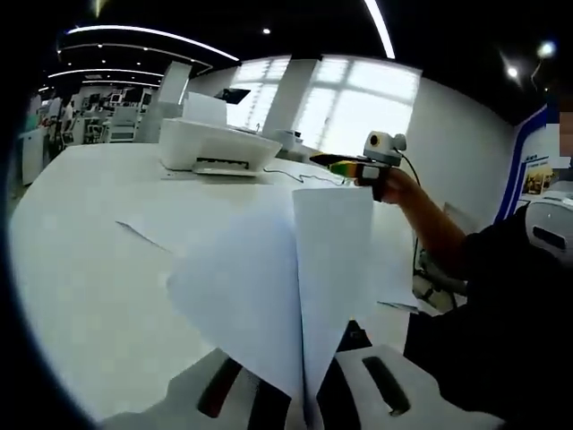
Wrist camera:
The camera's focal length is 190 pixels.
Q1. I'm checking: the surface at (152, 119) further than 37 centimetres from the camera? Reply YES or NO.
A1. YES

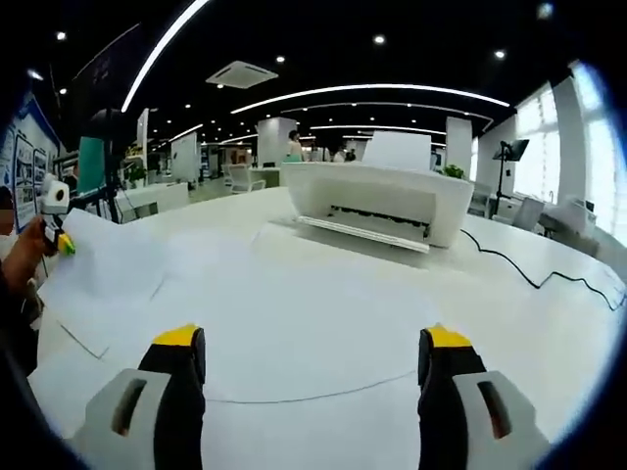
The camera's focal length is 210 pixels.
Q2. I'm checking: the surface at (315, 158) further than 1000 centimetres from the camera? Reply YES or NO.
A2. NO

